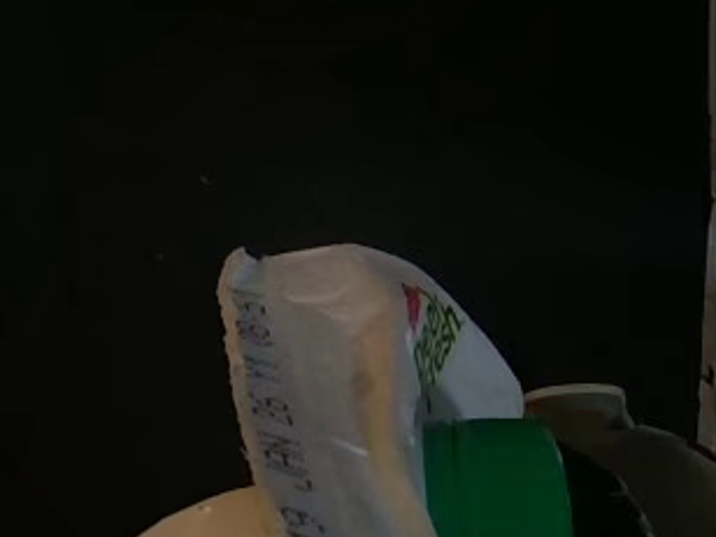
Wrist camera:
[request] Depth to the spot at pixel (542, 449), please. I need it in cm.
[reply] I'd estimate 8.6 centimetres.
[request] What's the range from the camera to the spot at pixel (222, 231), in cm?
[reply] Approximately 59.5 centimetres.
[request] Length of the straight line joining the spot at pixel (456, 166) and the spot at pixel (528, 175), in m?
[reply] 0.046 metres or so.
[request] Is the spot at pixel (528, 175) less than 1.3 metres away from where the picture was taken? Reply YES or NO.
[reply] YES
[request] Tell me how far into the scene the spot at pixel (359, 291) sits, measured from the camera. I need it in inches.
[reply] The depth is 3.6 inches.
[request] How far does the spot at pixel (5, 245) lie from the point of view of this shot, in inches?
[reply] The depth is 23.7 inches.
